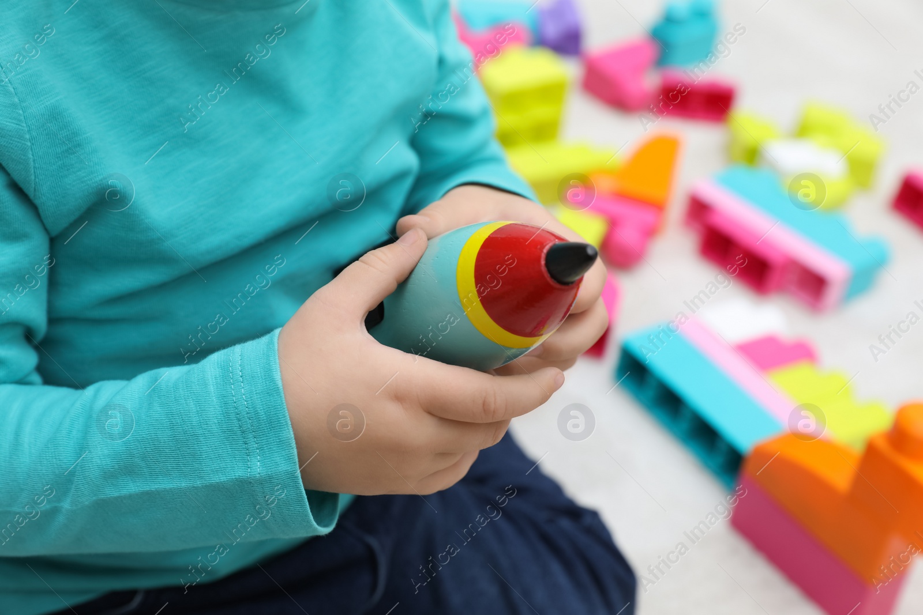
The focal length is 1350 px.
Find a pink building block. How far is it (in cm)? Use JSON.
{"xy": [765, 248], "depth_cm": 74.6}
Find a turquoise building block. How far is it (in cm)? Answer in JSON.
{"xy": [810, 224], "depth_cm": 75.7}
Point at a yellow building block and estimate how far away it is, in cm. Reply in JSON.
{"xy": [833, 402], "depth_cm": 66.7}
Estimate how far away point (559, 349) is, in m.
0.500
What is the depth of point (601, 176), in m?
0.811
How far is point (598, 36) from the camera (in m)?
0.962
